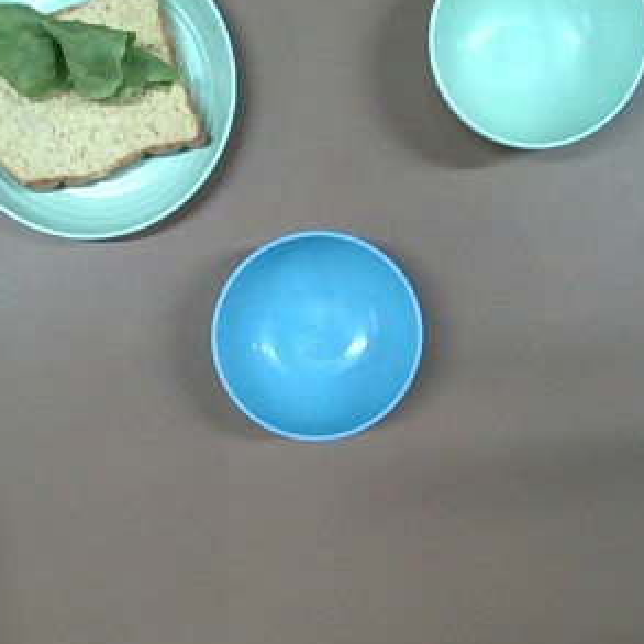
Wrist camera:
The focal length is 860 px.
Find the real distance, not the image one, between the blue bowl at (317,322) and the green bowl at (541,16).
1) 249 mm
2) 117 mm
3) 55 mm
1) 249 mm

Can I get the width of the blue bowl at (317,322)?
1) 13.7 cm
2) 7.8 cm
1) 13.7 cm

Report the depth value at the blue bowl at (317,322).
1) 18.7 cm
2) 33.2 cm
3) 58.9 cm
3) 58.9 cm

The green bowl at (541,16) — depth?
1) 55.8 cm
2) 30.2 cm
1) 55.8 cm

